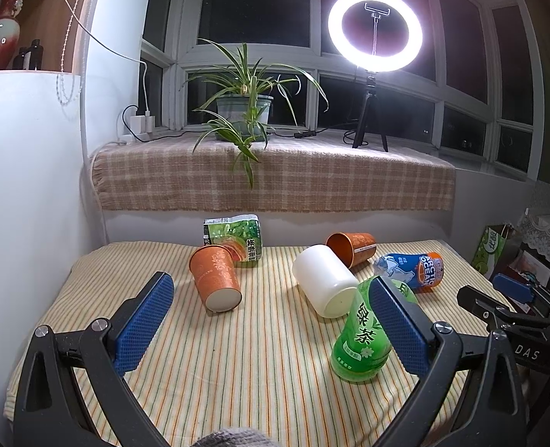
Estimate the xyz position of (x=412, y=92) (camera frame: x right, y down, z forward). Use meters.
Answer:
(0.844, -0.775, 1.093)

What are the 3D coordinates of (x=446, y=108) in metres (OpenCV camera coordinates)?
(1.164, -0.746, 1.139)

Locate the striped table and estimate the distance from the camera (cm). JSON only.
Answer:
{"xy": [268, 388], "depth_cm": 21.4}

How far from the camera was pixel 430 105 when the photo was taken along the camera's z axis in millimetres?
1158

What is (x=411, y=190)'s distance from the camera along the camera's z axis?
51.8 cm

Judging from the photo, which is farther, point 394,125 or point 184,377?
point 394,125

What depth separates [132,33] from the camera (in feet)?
1.458

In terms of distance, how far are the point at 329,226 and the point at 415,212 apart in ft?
0.828

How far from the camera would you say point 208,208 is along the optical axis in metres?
0.484

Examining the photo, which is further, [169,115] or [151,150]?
[169,115]

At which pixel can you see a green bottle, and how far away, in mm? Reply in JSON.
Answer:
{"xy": [362, 344], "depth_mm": 196}

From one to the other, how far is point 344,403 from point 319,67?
128.2 centimetres

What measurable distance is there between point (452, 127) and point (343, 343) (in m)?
1.715

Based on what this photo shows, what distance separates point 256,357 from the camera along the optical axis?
0.828ft

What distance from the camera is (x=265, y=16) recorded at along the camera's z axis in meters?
0.873

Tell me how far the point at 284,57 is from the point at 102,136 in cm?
93.9

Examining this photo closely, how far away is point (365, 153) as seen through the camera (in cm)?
49.5

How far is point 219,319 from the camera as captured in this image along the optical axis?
304 mm

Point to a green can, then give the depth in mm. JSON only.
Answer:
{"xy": [234, 236], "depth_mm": 388}

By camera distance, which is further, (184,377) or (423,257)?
(423,257)
